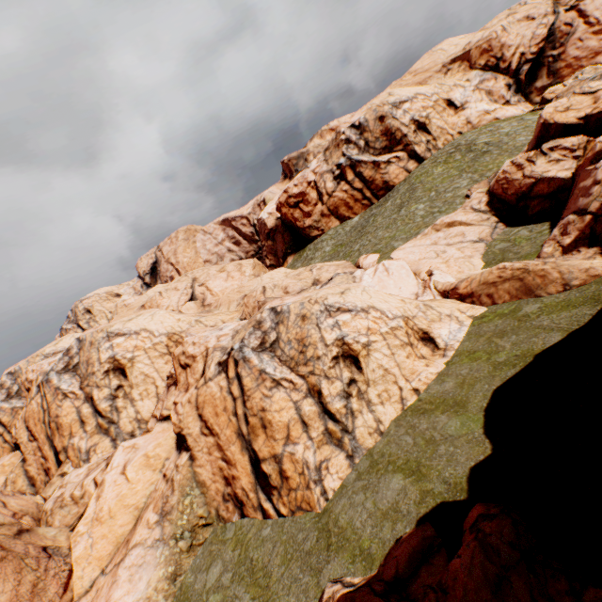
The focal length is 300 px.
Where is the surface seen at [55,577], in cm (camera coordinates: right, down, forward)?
(-1152, 1293, 1410)

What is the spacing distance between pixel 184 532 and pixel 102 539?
16.8ft

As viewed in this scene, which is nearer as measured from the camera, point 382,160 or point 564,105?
point 564,105

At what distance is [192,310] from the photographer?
48.5 meters

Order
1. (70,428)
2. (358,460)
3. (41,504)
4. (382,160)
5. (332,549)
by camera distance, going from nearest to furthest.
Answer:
(332,549), (358,460), (41,504), (70,428), (382,160)

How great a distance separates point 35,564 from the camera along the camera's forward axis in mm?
13586

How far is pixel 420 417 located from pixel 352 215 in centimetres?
4431

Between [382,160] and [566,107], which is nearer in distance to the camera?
[566,107]

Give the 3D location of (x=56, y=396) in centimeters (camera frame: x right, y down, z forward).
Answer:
(-2420, 947, 2984)

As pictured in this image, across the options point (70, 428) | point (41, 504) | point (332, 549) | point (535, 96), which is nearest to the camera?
point (332, 549)

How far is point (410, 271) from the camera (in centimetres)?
2127

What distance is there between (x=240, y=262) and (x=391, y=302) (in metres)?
38.2

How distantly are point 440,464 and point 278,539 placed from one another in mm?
7295

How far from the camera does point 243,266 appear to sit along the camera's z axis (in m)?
50.3

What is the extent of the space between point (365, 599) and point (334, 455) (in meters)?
5.71

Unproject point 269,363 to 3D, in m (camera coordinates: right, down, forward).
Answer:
(-1.59, 3.16, 15.23)

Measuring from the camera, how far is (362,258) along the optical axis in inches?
1257

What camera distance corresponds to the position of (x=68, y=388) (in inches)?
1188

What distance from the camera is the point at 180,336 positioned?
3272cm

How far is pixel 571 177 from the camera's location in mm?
19312

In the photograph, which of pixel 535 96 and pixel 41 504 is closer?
pixel 41 504

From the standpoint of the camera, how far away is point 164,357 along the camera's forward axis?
3089 centimetres

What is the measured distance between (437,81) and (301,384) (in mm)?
69841
